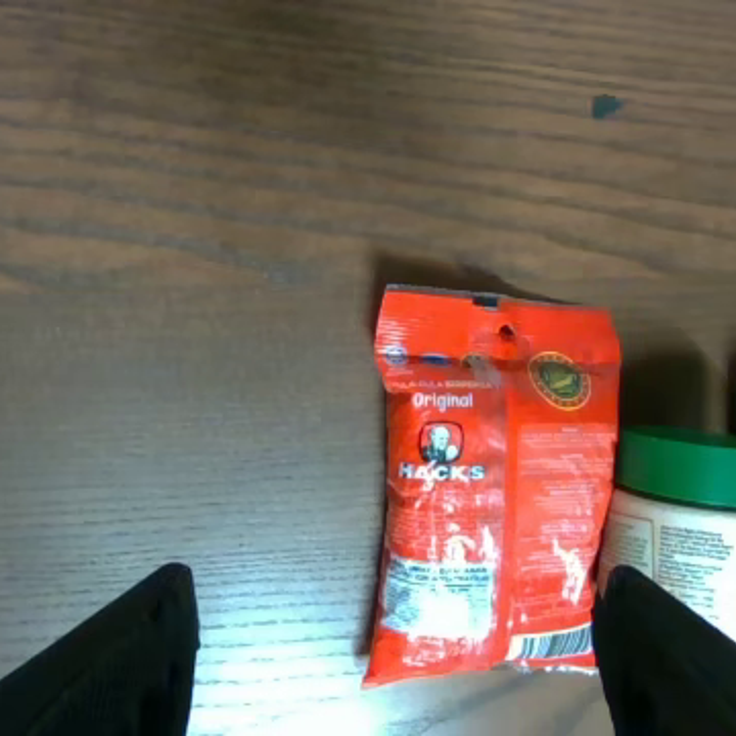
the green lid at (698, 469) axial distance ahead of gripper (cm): 14.0
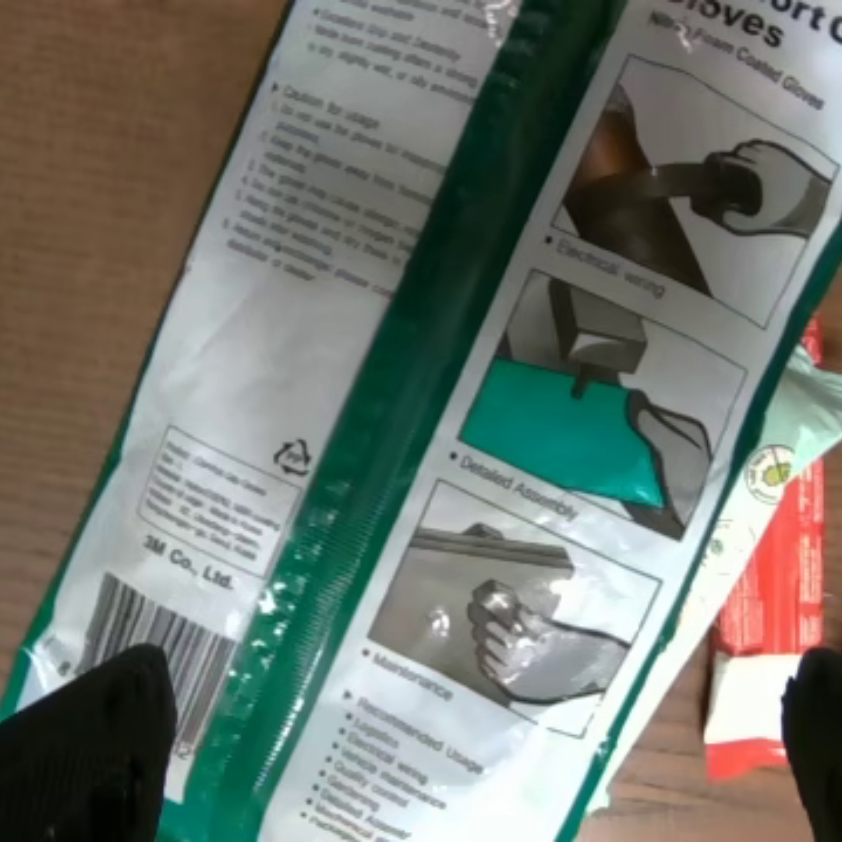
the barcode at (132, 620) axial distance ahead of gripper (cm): 6.0
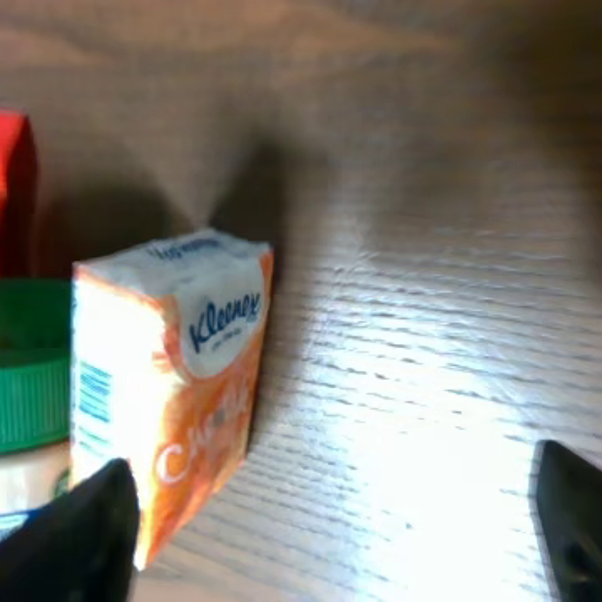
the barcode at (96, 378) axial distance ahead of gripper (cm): 2.8
